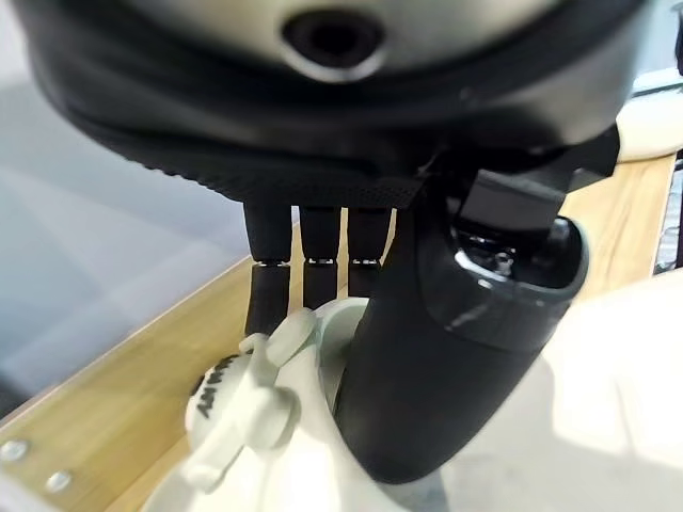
**Question:** The point at <195, 474> closer than 40mm to the lens? Reply YES or NO.
**Answer:** NO

**Question:** Could you estimate how far the point at <651, 243> is from the camera?
**Answer:** Roughly 202mm

**Question:** Of the point at <151, 156> and the point at <496, 472>, which is a longer way from the camera?
**Answer:** The point at <496, 472>

**Question:** How much farther off is the point at <275, 230> than the point at <577, 287>?
**Answer:** Roughly 77mm

**Question:** I want to know how far the point at <185, 154> is from the camera.
**Answer:** Roughly 61mm

